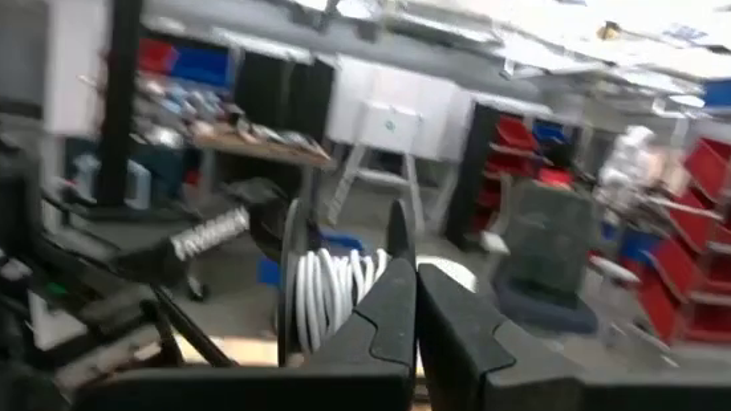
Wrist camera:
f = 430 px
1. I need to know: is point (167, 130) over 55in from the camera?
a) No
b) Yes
b
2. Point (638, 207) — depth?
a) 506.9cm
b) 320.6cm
b
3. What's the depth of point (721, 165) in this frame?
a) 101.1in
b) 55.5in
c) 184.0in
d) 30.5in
a
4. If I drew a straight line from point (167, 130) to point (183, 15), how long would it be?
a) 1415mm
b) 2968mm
b
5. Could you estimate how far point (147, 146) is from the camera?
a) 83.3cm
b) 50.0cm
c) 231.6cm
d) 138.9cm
c
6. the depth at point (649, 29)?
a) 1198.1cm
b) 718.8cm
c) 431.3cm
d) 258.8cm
c
